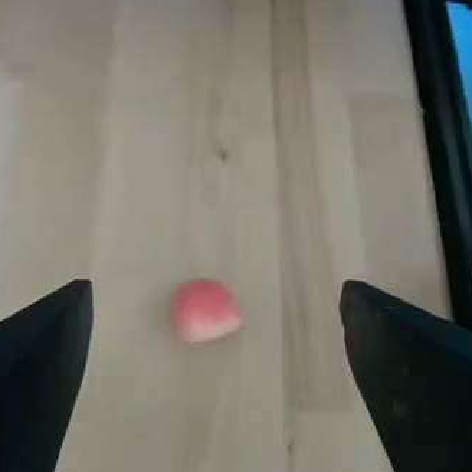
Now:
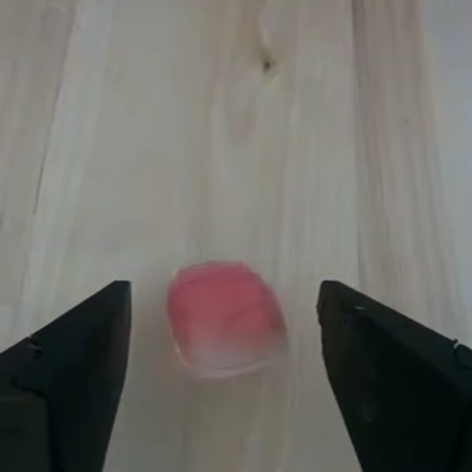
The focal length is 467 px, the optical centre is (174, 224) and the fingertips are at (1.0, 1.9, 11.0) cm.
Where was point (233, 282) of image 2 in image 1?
[210, 289]
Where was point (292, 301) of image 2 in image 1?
[243, 299]
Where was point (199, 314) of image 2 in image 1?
[190, 309]
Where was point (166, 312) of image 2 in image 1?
[170, 309]
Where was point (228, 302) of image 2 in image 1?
[207, 301]
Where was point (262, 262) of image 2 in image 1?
[226, 277]
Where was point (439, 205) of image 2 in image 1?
[328, 238]
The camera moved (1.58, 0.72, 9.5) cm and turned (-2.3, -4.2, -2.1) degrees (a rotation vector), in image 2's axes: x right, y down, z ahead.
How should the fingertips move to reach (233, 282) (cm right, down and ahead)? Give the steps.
Match in image 1: (210, 289)
Lens distortion: small
Corrected for the turn = (210, 289) rotated by (2.3, 4.2, 2.1) degrees = (242, 272)
Parallax in y = 272 - 282 = -10 px
Pixels from centre = 272 - 224 = 48 px
Depth = (focal length · move down - pixels from centre · move ahead) / parallax = (467 · 0.72 - 48 · 9.5) / (-10) = (336.24 - 456) / (-10) = -119.76 / (-10) = 12.0 cm
Right of the camera = (x - centre x) · depth / focal length = (233 - 174) · 12.0 / 467 = 1.5 cm
Down from the camera = (y - centre y) · depth / focal length = (282 - 224) · 12.0 / 467 = 1.5 cm
From the fingertips = (right, down, depth) - fingertips = (1.5, 1.5, 12.0) - (1.0, 1.9, 11.0) = (0.5, -0.4, 1.0) cm
Would the fingertips close on that exact spot? maybe
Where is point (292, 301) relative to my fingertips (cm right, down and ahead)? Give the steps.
Match in image 1: (243, 299)
Lens distortion: small
Corrected for the turn = (243, 299) rotated by (2.3, 4.2, 2.1) degrees = (275, 284)
Parallax in x = 275 - 292 = -17 px
Pixels from centre = 275 - 174 = 101 px
Depth = (focal length · move right - pixels from centre · move ahead) / parallax = (467 · 1.58 - 101 · 9.5) / (-17) = (737.86 - 959.5) / (-17) = -221.64 / (-17) = 13.0 cm
Right of the camera = (x - centre x) · depth / focal length = (292 - 174) · 13.0 / 467 = 3.3 cm
Down from the camera = (y - centre y) · depth / focal length = (301 - 224) · 13.0 / 467 = 2.1 cm
From the fingertips = (right, down, depth) - fingertips = (3.3, 2.1, 13.0) - (1.0, 1.9, 11.0) = (2.3, 0.2, 2.0) cm
Would the fingertips close on that exact spot? no
